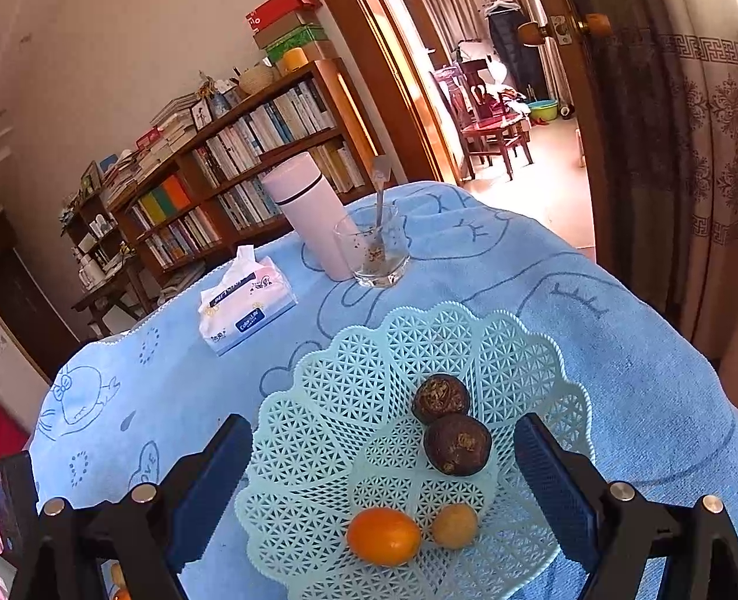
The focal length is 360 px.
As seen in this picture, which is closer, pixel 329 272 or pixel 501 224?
pixel 501 224

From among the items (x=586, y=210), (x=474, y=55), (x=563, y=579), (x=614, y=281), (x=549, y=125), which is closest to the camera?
(x=563, y=579)

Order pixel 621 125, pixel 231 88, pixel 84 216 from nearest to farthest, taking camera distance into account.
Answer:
pixel 621 125, pixel 231 88, pixel 84 216

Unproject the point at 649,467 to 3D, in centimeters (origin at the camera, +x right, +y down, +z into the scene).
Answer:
(15.7, 9.1, 13.8)

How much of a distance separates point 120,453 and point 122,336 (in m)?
0.318

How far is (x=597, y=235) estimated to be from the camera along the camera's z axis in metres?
0.642

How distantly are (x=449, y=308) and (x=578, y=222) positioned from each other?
6.175ft

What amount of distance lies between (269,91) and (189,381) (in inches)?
44.95

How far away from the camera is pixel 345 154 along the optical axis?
1.260 meters

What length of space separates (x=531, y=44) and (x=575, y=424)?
0.701 m

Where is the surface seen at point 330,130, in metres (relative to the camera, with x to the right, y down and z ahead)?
(-0.143, -0.615, 1.198)

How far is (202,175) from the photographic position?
4.994 feet

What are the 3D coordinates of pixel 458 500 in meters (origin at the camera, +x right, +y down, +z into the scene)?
(0.054, 0.121, 0.189)

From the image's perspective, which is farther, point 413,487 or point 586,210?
point 586,210

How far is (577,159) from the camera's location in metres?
2.342

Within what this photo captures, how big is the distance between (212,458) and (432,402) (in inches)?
6.66

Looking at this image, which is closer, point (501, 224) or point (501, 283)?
point (501, 283)

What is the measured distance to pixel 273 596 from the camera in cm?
17.5

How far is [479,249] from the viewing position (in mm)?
374

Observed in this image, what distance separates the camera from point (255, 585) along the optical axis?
185 mm

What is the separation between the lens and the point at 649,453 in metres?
0.142

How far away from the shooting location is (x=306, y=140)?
4.134 ft

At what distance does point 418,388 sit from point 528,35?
0.684 meters
